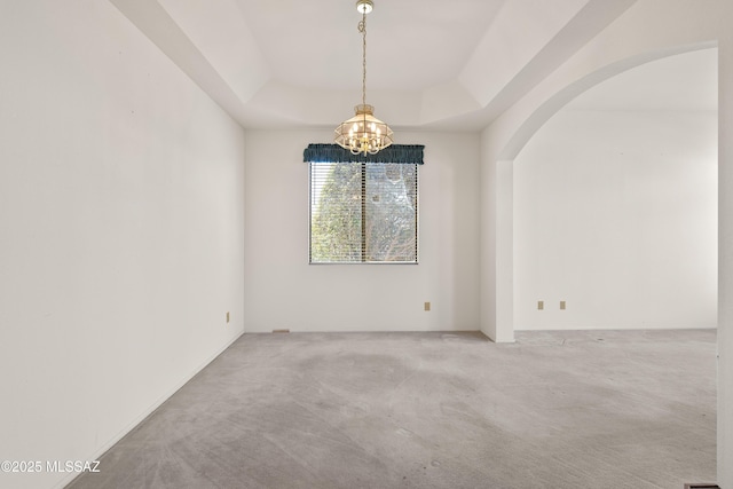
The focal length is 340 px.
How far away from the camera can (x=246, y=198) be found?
15.1ft

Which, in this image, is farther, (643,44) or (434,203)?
(434,203)

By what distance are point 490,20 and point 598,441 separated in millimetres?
3115

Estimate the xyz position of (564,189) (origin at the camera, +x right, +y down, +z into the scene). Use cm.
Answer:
(273, -76, 475)

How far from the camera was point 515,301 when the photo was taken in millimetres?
4730

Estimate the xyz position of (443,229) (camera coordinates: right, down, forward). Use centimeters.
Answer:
(105, -20, 469)

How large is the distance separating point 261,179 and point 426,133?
2308 mm

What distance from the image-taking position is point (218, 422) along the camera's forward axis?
2.30 metres

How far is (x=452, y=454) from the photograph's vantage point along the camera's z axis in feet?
6.43

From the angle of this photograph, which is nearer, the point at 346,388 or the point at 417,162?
the point at 346,388

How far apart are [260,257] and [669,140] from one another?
5.90m

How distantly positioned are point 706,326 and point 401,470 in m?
5.45

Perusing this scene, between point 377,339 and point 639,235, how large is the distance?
12.9 feet

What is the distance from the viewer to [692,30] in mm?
1718

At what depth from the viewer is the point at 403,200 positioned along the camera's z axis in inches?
185

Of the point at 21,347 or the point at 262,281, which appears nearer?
the point at 21,347

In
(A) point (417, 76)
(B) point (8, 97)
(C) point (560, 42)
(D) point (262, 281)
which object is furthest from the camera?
(D) point (262, 281)

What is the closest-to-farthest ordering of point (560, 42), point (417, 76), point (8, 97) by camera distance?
point (8, 97), point (560, 42), point (417, 76)

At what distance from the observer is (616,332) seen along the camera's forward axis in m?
4.62

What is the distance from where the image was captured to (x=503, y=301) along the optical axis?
4199 mm

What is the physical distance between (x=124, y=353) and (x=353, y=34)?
3.00 m

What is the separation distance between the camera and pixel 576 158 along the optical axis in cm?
476

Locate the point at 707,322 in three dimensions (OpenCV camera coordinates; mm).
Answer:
(4757, 1087, 4801)
